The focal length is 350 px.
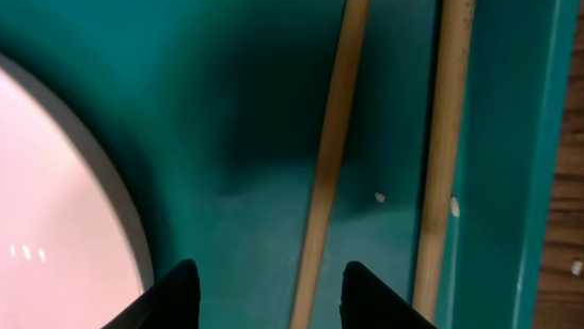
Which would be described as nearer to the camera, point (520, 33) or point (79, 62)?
point (520, 33)

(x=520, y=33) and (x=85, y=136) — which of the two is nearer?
(x=520, y=33)

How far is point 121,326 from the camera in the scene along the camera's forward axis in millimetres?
59

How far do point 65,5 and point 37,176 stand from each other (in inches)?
2.36

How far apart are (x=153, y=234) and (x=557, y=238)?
13.4 cm

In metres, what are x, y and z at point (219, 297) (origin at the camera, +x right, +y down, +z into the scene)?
(-0.028, 0.051, 0.132)

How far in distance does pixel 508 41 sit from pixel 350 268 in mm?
69

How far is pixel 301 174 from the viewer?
113mm

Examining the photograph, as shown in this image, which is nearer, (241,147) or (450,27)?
(450,27)

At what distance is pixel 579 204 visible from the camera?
0.108 metres

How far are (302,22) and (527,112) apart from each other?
0.204 feet

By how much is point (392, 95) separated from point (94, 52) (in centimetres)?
9.5

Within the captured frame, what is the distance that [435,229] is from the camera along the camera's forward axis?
0.110 meters

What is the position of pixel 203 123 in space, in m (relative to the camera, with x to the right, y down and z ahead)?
(-0.029, -0.013, 0.111)

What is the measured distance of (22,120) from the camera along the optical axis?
10.9 cm

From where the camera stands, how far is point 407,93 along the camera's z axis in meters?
0.101

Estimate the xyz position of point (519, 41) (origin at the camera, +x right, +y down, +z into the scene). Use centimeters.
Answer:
(5.5, -3.0, 8.6)

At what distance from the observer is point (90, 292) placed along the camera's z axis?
132 mm

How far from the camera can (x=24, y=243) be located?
0.428ft

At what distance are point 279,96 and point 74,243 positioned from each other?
0.095m

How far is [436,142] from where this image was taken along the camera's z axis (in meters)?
0.101
